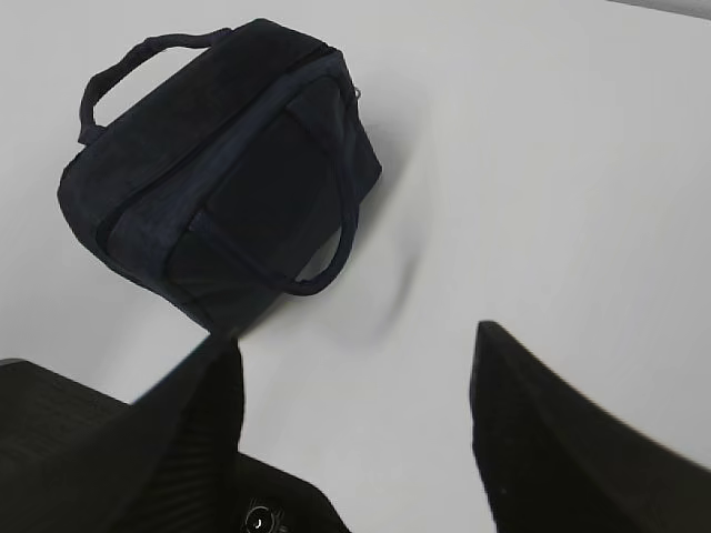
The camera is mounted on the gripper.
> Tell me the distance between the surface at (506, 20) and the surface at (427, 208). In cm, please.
25.2
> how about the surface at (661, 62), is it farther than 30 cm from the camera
yes
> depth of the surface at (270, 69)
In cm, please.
41.5
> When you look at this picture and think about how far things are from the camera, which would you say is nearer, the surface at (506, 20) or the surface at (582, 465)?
surface at (582, 465)
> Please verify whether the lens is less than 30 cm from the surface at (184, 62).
no
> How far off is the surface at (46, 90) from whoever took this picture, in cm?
67.2
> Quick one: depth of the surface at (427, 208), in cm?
54.5
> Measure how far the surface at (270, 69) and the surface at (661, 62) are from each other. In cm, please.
41.8
